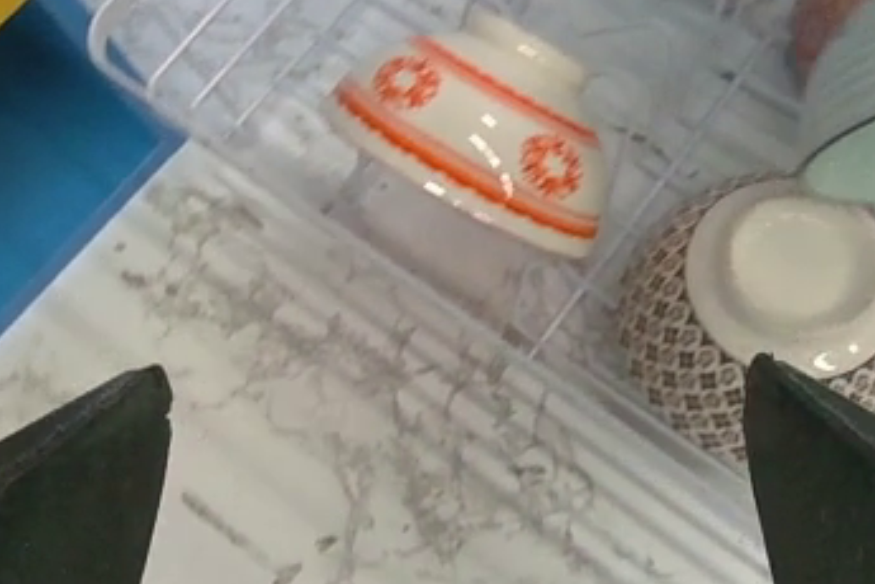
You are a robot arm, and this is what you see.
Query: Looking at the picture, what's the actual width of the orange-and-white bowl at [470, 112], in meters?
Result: Best guess: 0.088 meters.
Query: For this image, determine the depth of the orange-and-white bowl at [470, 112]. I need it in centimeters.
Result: About 32.3 centimeters.
